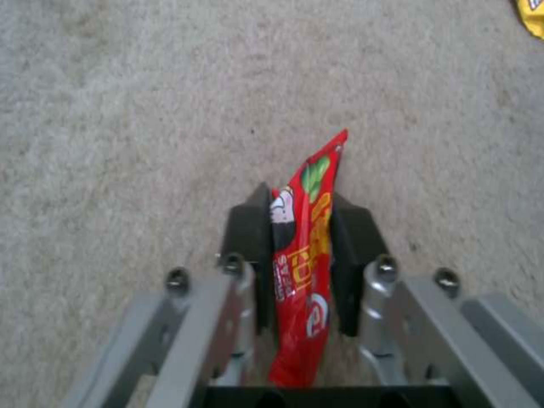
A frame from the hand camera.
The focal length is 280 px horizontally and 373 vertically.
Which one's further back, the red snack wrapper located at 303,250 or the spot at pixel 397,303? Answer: the red snack wrapper located at 303,250
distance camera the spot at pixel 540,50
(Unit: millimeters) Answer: 177mm
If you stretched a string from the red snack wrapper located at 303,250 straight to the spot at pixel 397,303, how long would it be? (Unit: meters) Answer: 0.039m
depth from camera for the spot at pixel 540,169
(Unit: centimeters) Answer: 15.5cm
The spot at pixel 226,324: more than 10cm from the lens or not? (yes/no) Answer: no
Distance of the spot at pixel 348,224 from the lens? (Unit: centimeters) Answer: 10.3cm
